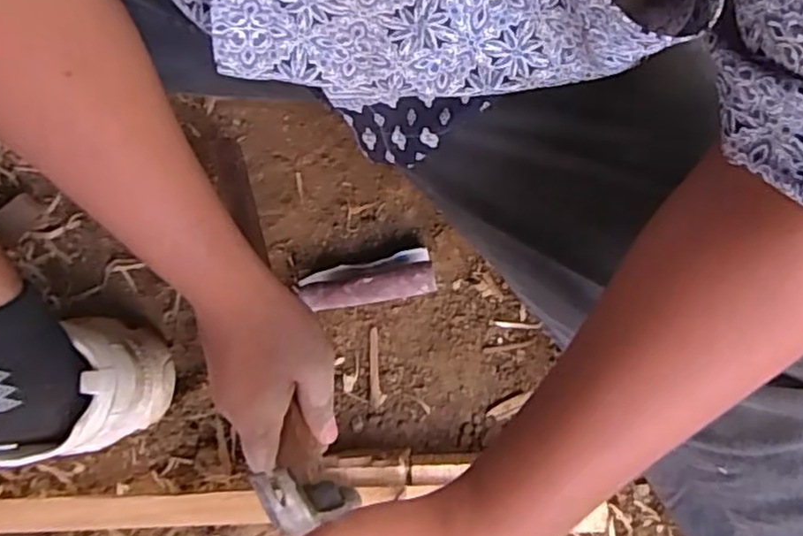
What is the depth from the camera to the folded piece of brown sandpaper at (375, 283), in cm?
52.3
